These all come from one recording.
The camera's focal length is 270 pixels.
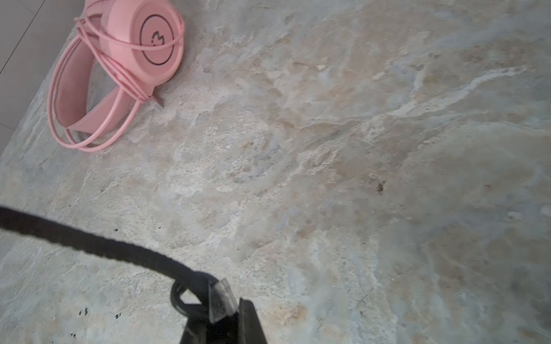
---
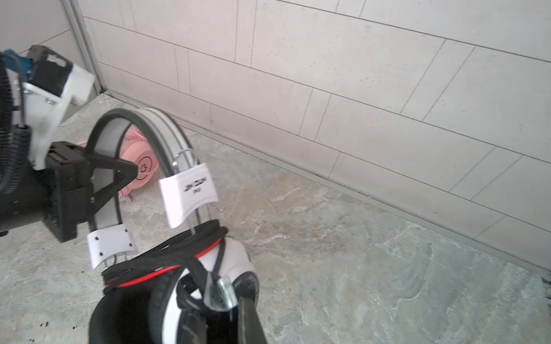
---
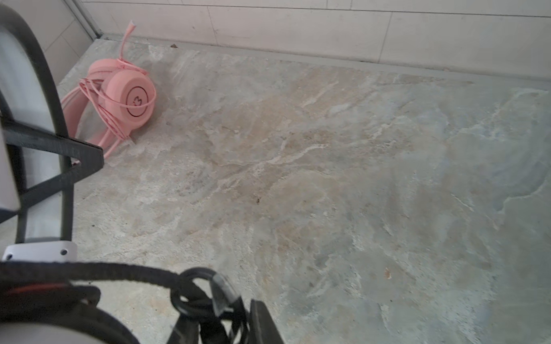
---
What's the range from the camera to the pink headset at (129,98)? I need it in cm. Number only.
42.5

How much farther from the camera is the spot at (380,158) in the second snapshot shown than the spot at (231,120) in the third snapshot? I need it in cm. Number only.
14.6

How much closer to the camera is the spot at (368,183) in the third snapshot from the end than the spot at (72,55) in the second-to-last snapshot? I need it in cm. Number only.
41.5

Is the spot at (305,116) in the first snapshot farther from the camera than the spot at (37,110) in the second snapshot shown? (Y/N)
Y

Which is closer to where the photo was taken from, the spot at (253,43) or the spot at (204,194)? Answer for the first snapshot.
spot at (204,194)

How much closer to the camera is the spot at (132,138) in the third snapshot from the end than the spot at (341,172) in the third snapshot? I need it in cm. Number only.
8.2

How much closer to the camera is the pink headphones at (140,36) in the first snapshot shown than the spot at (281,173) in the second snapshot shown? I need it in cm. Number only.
39.1

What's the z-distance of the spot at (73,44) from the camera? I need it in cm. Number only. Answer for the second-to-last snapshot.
64.8

